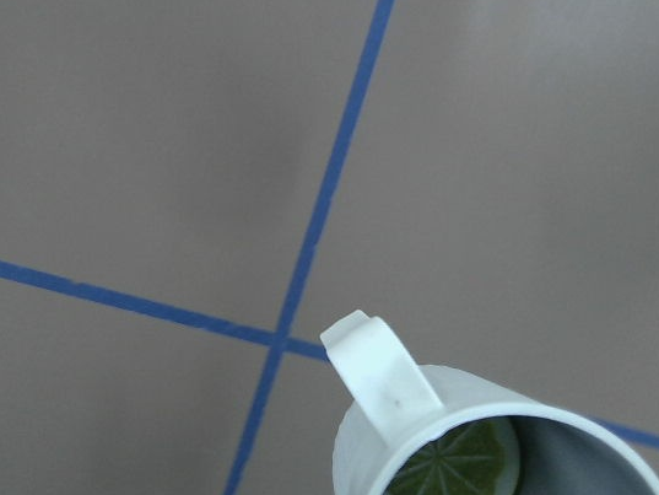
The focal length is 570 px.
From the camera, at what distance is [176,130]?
13.64 inches

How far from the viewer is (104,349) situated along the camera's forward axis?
14.03 inches

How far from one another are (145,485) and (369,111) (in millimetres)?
282

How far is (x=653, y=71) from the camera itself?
39.1 centimetres

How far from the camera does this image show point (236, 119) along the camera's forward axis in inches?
13.82

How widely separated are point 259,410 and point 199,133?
0.601ft

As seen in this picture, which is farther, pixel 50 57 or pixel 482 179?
pixel 482 179

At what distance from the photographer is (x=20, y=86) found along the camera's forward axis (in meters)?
0.329

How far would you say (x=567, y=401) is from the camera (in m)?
0.412

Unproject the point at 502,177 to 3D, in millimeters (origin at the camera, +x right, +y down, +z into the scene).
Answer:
(115, -47, 383)

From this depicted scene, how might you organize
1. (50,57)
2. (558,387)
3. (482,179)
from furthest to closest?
(558,387) > (482,179) > (50,57)

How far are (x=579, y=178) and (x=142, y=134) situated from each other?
0.947 ft

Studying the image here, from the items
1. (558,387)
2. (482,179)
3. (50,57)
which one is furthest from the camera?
(558,387)

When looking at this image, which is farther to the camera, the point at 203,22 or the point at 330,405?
the point at 330,405

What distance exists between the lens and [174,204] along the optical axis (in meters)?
0.352

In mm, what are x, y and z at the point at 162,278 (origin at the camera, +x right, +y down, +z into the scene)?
(-105, 19, 356)

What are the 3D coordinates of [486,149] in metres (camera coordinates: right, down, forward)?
(0.104, -0.065, 0.379)

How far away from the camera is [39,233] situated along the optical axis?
34.1 cm

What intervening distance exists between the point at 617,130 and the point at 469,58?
0.116m

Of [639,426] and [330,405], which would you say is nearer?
[330,405]

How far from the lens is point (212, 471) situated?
0.377m

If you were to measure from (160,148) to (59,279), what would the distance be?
102mm

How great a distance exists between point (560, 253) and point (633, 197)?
65 mm
